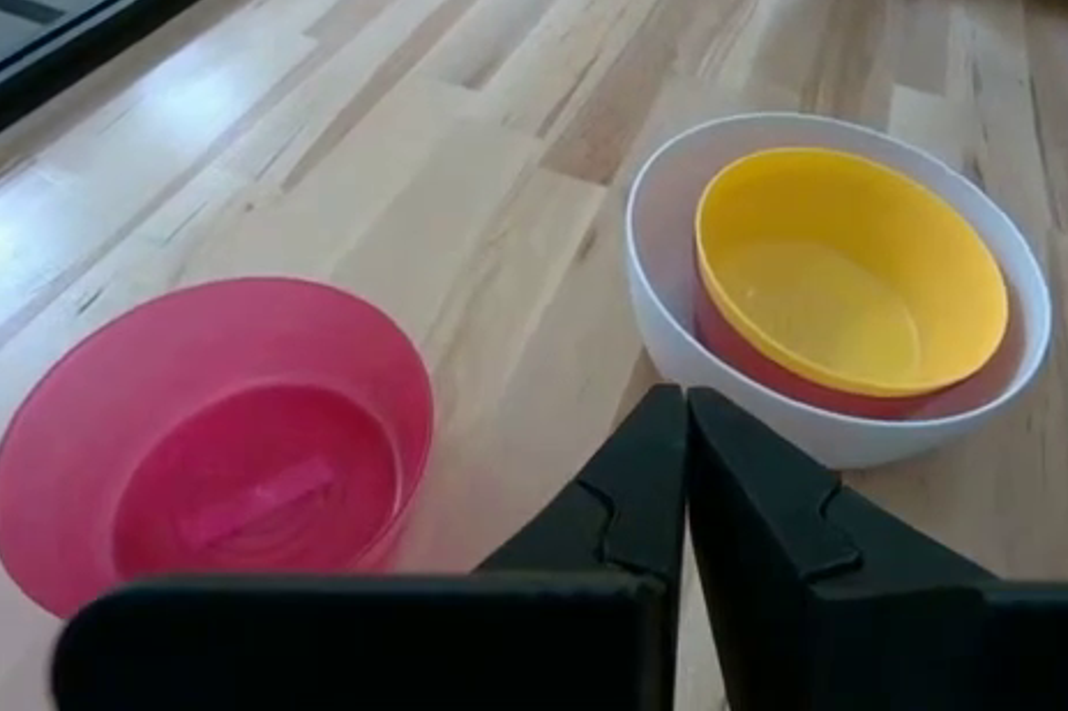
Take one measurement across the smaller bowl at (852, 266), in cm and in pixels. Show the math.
True size ~ 12.4 cm
Edges: (700, 200), (998, 349)
Size in pixels = sqrt((998 - 700)**2 + (349 - 200)**2) = 333 px
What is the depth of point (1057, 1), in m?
0.597
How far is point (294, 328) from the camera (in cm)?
27.2
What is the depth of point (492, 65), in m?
0.449
